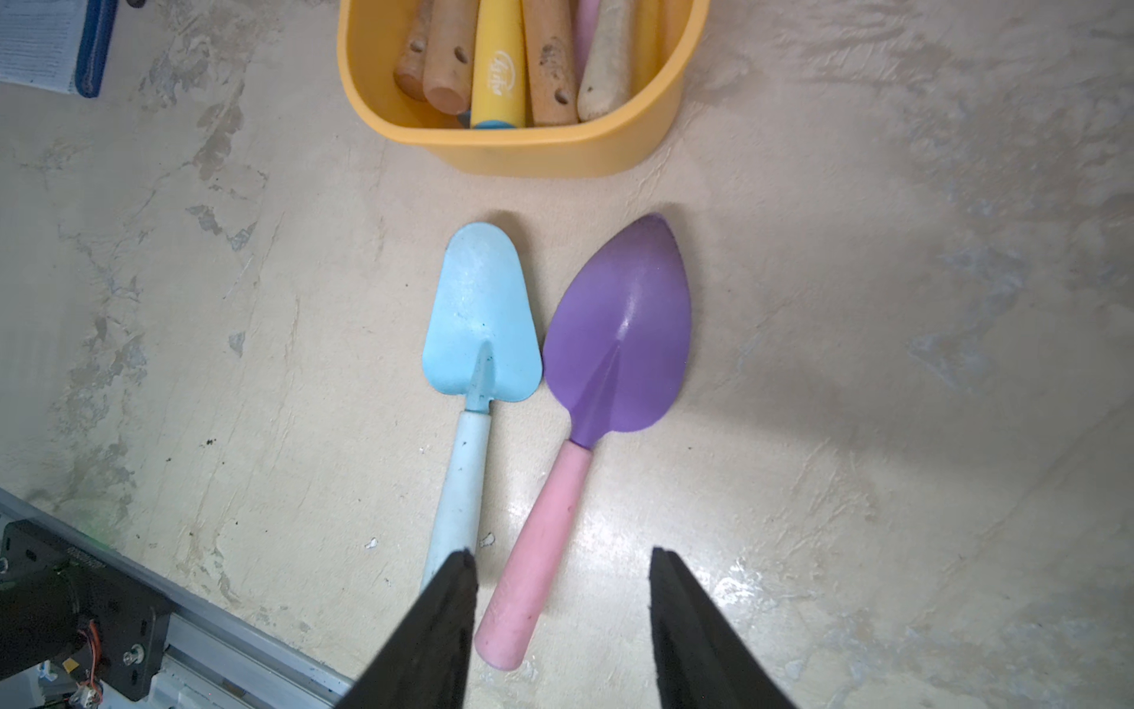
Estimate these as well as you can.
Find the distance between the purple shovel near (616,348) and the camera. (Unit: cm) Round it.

21 cm

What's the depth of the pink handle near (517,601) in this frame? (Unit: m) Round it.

0.19 m

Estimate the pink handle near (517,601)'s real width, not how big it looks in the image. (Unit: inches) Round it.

1 in

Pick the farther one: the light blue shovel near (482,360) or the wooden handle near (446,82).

The light blue shovel

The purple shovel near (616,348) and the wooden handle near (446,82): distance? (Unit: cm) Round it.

15 cm

